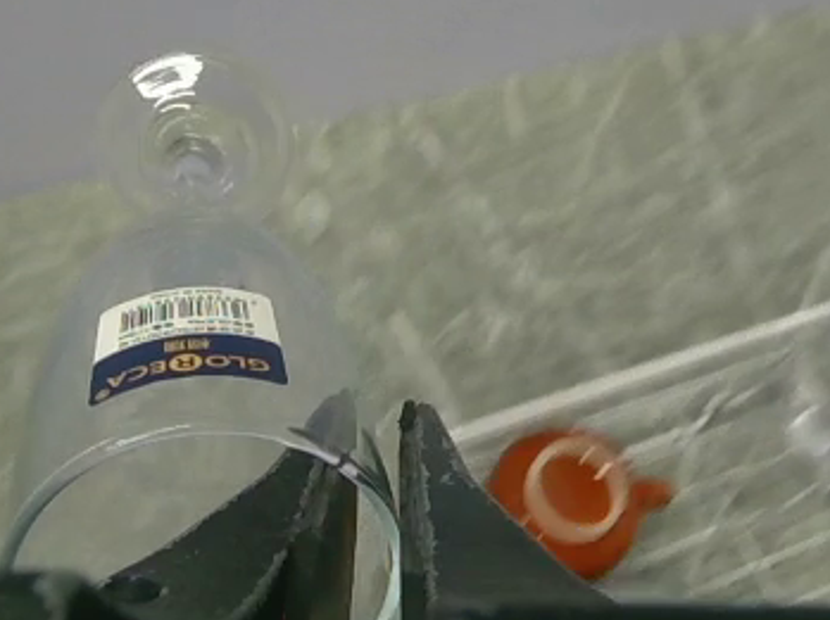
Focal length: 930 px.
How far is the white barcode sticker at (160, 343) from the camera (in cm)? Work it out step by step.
Real size: about 2.5 cm
Endpoints: (95, 351), (277, 331)
Apparent size = sqrt((277 - 95)^2 + (351 - 331)^2) = 183 px
Distance from the camera = focal length * real size / apparent size = 930 * 2.5 / 183 = 12.7 cm
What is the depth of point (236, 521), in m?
0.094
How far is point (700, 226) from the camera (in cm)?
69.1
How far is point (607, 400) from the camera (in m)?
0.604
